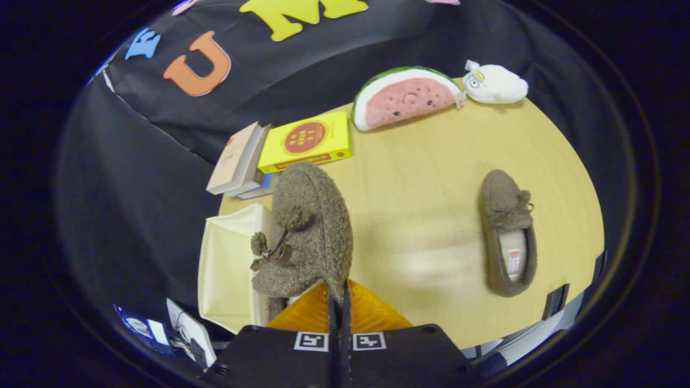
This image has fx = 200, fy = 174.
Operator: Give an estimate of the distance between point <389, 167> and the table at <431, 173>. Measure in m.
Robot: ~0.098 meters.
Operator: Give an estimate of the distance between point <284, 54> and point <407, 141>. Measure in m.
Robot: ~0.568 meters.
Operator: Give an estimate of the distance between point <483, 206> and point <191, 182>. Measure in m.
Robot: ~1.245 meters.
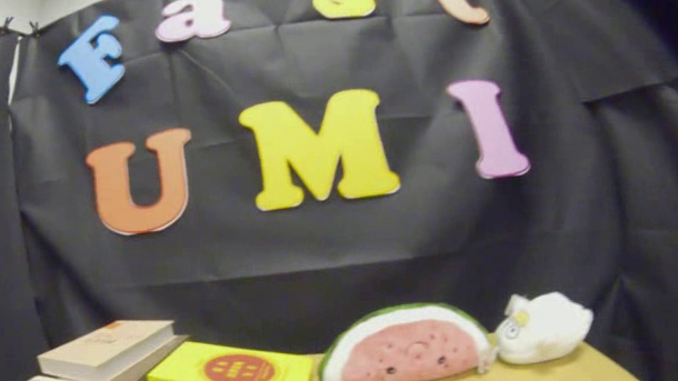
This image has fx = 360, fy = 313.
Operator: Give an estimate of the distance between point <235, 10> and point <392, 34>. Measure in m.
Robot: ~0.484 meters.
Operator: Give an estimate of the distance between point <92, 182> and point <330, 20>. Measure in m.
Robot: ~0.923 meters.
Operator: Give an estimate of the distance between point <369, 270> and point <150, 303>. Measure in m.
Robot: ~0.592 meters.
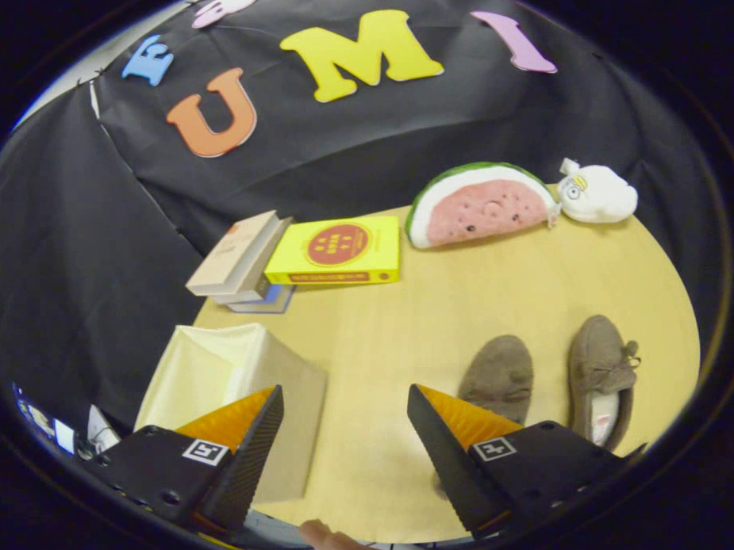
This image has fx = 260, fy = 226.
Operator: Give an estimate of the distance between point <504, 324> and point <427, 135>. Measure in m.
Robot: ~0.571 meters.
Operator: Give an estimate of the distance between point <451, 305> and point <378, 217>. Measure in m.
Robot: ~0.284 meters.
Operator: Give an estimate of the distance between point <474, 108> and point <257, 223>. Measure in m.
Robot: ~0.691 meters.
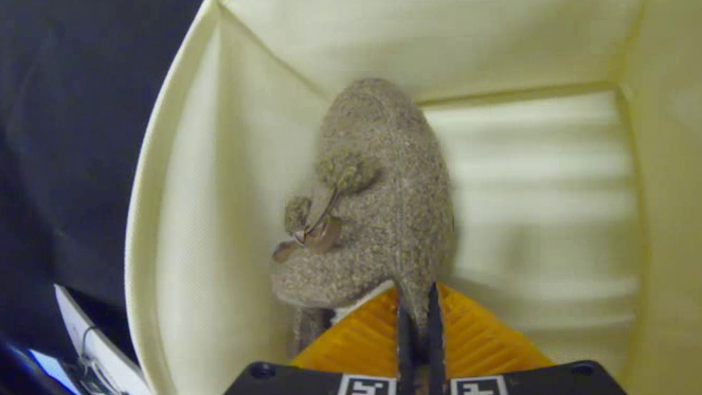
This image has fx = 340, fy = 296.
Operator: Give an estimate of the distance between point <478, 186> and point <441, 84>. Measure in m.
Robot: ~0.073 meters.
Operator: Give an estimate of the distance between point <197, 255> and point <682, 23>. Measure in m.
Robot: ~0.218 meters.
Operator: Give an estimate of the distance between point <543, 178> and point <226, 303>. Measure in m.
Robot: ~0.184 meters.
